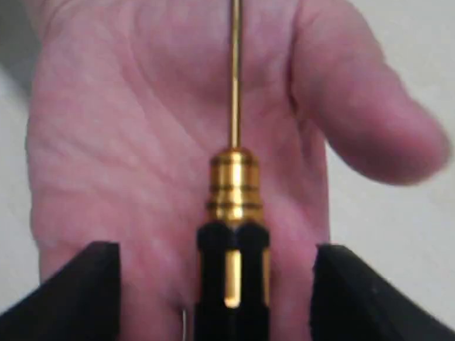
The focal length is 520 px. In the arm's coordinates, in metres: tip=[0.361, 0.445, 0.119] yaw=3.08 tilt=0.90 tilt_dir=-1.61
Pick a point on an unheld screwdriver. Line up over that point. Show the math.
Unheld screwdriver: at (233, 185)
Where the gripper would land: (217, 281)
Offset right in the image ≈ 0.004 m
Offset up in the image ≈ 0.019 m
Image right, in the arm's axes = (cos(yaw), sin(yaw)) = (cos(3.08), sin(3.08)) = (-0.998, 0.062)
Image up, in the arm's axes = (-sin(yaw), cos(yaw)) = (-0.062, -0.998)
Move = offset right · image right + offset up · image up = 0.004 · (-0.998, 0.062) + 0.019 · (-0.062, -0.998) = (-0.005, -0.019) m
New position = tip + move = (0.361, 0.445) + (-0.005, -0.019) = (0.356, 0.426) m
Length of the move = √((-0.005)² + (-0.019)²) = 0.01965 m
Lined up to begin with (within 0.02 m)? 0.01965 < 0.02, so yes
